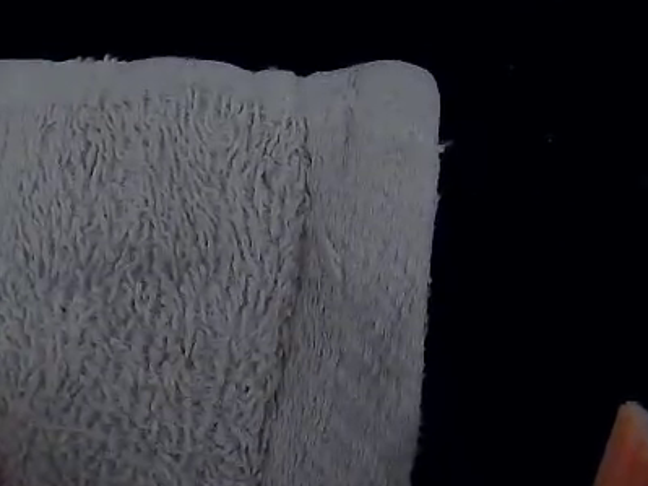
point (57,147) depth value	14.0 cm
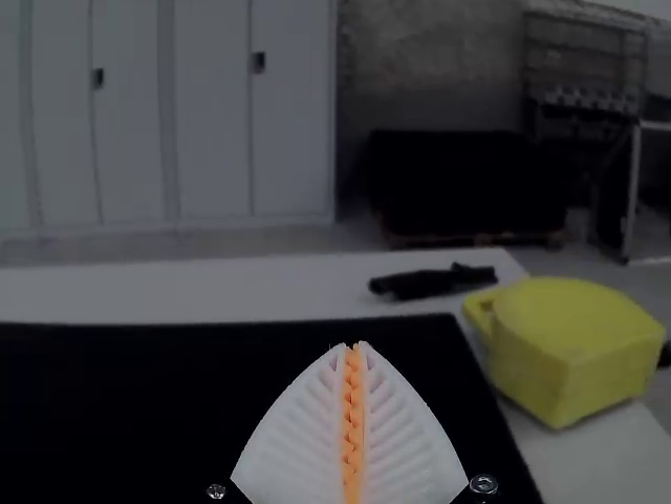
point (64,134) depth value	325.5 cm
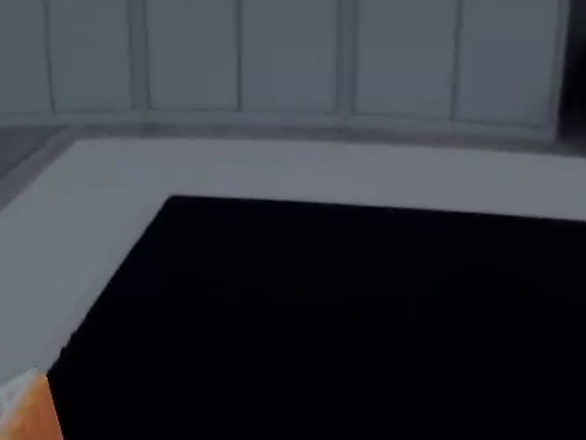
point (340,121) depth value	368.6 cm
